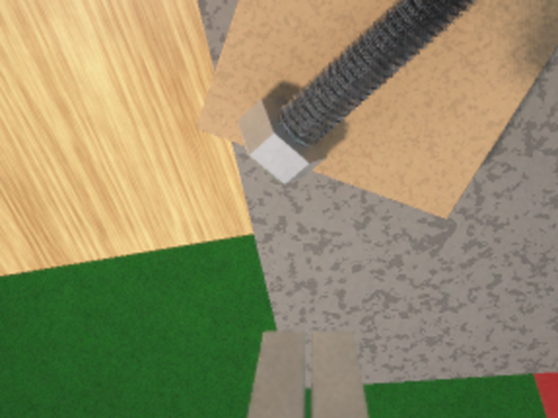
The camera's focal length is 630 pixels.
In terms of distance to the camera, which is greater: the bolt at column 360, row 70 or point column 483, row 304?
point column 483, row 304

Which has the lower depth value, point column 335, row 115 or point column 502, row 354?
point column 335, row 115

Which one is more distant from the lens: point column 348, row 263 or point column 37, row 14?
point column 348, row 263

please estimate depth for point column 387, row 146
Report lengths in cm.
20.9

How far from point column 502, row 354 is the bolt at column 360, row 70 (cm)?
20.7

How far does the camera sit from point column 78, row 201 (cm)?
29.0

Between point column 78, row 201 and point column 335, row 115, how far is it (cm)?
15.2

